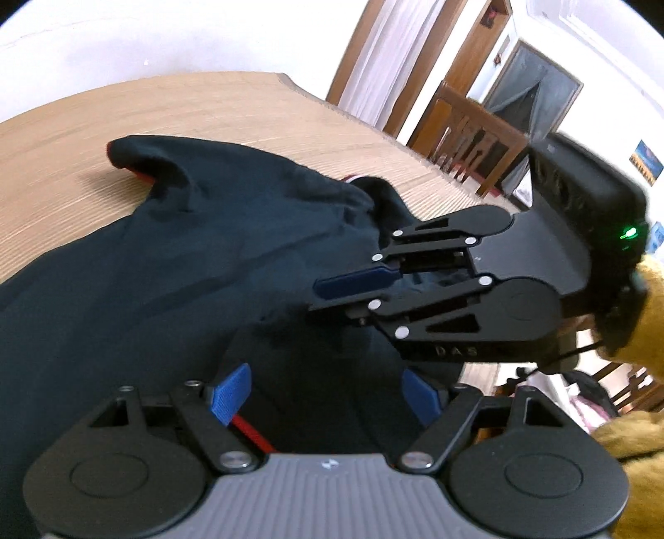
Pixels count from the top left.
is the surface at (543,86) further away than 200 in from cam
no
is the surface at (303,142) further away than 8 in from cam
yes
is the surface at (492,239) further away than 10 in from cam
no
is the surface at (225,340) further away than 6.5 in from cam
yes
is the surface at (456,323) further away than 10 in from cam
no
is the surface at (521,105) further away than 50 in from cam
yes
